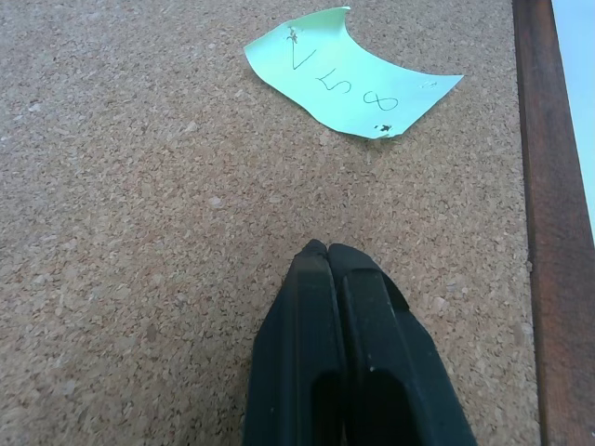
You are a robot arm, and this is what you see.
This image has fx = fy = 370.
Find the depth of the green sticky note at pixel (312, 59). roughly 15.7 cm
